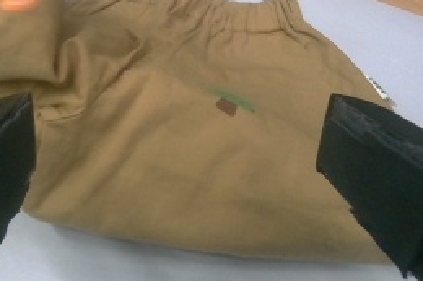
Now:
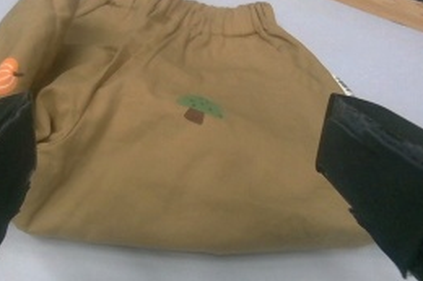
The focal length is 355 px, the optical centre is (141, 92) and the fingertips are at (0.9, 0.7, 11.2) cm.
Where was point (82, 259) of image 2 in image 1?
[95, 254]
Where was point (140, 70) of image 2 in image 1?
[160, 68]
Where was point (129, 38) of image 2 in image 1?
[148, 35]
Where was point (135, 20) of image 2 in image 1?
[154, 16]
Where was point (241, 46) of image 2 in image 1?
[266, 43]
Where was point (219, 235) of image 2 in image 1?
[244, 239]
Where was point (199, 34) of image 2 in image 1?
[221, 31]
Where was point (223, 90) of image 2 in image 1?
[248, 89]
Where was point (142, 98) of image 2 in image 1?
[161, 95]
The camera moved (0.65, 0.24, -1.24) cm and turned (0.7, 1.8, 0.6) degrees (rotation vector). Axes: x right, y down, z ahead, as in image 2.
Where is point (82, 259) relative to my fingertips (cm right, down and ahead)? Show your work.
Same point in image 1: (95, 254)
Lens distortion: small
Corrected for the turn = (95, 254) rotated by (-0.7, -1.8, -0.6) degrees = (85, 261)
Shift in x = 85 − 82 = 3 px, too small to triangulate
Depth by eye ≈ 19.3 cm
Right of the camera = (x − centre x) × depth / focal length = (82 − 141) × 19.3 / 355 = -3.2 cm
Down from the camera = (y − centre y) × depth / focal length = (259 − 92) × 19.3 / 355 = 9.1 cm
Offset = (right, down, depth) − fingertips = (-3.2, 9.1, 19.3) − (0.9, 0.7, 11.2) = (-4.1, 8.4, 8.1) cm
Between the fingers? no
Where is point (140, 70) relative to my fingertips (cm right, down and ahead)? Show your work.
Same point in image 1: (160, 68)
Lens distortion: small
Corrected for the turn = (160, 68) rotated by (-0.7, -1.8, -0.6) degrees = (149, 72)
Shift in x = 149 − 140 = 9 px, too small to triangulate
Depth by eye ≈ 27.3 cm
Right of the camera = (x − centre x) × depth / focal length = (140 − 141) × 27.3 / 355 = -0.1 cm
Down from the camera = (y − centre y) × depth / focal length = (70 − 92) × 27.3 / 355 = -1.7 cm
Offset = (right, down, depth) − fingertips = (-0.1, -1.7, 27.3) − (0.9, 0.7, 11.2) = (-1.0, -2.4, 16.1) cm
Between the fingers? no
